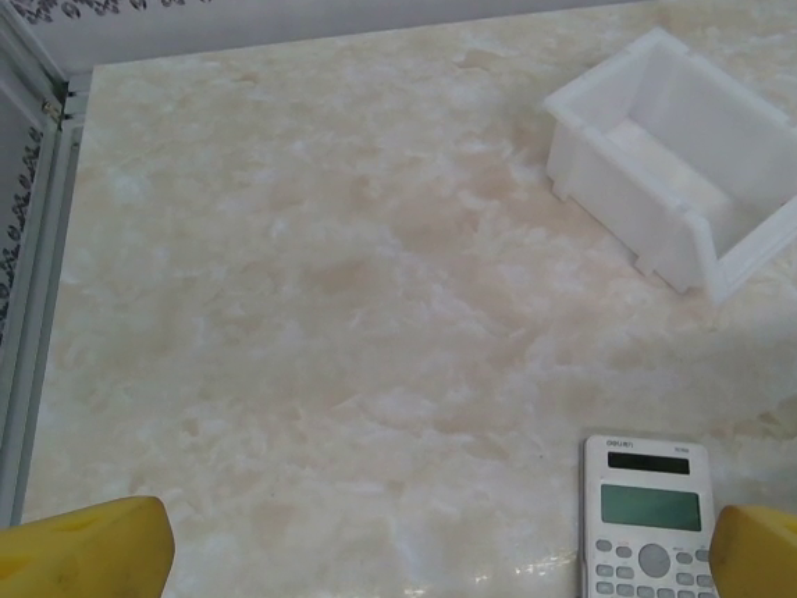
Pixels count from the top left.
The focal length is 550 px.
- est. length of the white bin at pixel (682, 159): 18.7 centimetres
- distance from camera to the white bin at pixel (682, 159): 45.5 centimetres
